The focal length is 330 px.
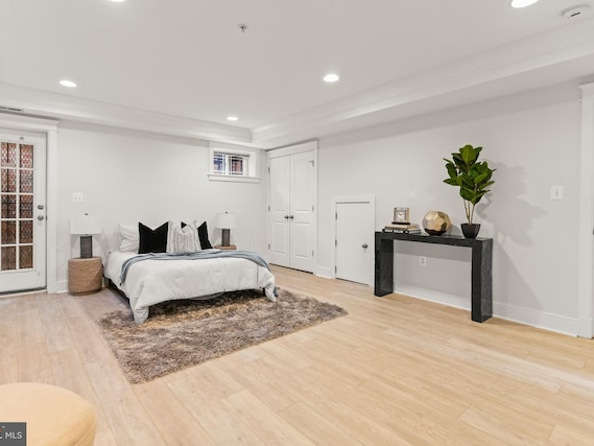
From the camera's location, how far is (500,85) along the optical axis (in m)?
3.12

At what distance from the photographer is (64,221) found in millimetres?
4377

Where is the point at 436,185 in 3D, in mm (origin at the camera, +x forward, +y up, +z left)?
(4010, 447, -1658)

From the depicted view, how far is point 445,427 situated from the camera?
5.83 ft

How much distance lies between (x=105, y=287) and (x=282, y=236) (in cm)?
299

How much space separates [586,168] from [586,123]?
0.39 m

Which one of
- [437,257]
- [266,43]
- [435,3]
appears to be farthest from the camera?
[437,257]

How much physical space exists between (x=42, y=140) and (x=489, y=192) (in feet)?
17.9

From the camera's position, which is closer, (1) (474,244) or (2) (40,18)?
(2) (40,18)

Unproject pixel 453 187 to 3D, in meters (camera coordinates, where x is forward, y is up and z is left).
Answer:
(3.85, 0.40, -1.78)

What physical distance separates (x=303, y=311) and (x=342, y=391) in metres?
1.52

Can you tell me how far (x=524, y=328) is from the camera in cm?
323

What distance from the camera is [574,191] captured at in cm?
305

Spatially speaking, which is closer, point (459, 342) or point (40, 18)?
point (40, 18)

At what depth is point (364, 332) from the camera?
307 cm

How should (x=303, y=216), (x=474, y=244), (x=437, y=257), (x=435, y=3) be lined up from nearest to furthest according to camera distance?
(x=435, y=3)
(x=474, y=244)
(x=437, y=257)
(x=303, y=216)

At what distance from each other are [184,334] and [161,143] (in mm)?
3396

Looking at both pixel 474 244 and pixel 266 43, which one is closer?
pixel 266 43

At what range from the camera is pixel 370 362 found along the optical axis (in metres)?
2.48

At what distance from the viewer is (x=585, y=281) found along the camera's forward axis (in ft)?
9.88

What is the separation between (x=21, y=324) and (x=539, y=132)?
530 cm

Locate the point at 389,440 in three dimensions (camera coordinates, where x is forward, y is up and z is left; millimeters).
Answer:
(1672, -1080, -460)

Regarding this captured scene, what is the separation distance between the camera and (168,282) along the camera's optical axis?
336 centimetres
